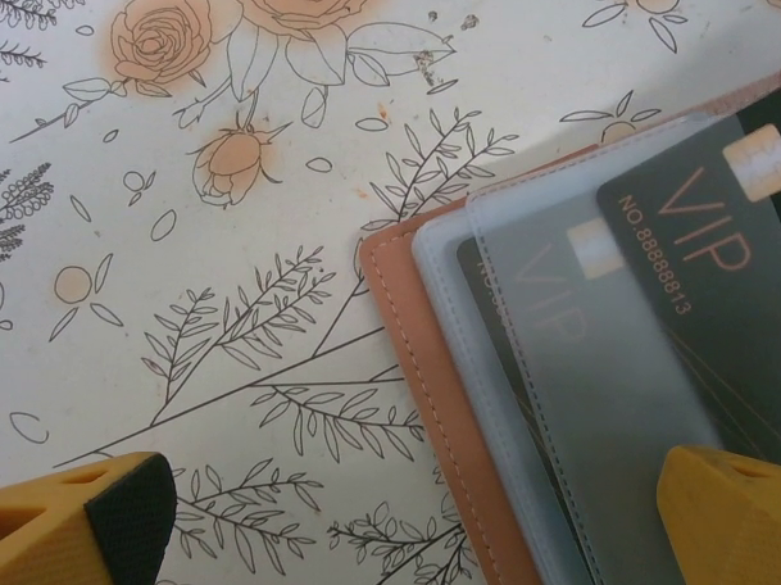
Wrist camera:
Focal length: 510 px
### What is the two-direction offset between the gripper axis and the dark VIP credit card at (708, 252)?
Shift 2.2 in to the right and 1.4 in up.

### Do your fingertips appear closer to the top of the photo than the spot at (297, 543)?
Yes.

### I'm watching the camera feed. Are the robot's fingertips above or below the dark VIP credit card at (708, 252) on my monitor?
The robot's fingertips appear below the dark VIP credit card at (708, 252) in the picture.

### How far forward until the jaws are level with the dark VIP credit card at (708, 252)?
Approximately 0.8 in.

